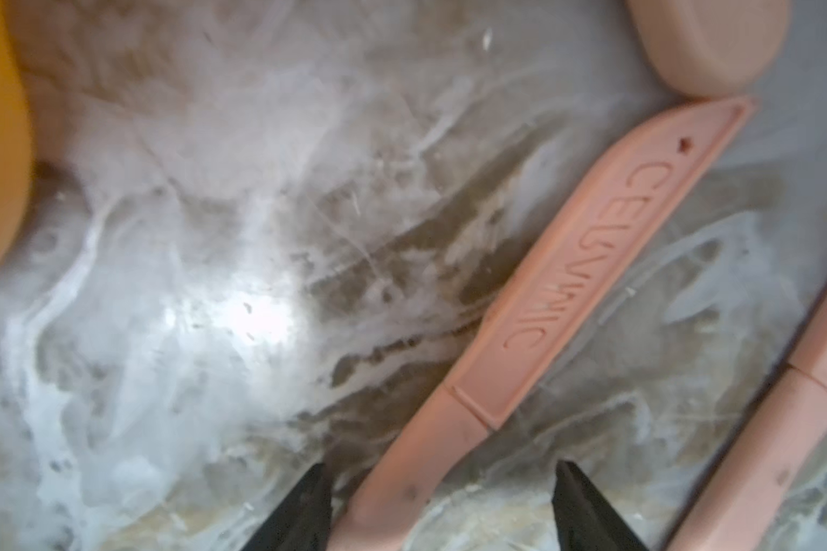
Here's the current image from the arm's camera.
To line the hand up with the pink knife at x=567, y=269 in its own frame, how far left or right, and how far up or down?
right: 2.6 cm, up: 5.4 cm
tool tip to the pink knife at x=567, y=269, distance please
6.0 cm
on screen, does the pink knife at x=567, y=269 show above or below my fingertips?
above
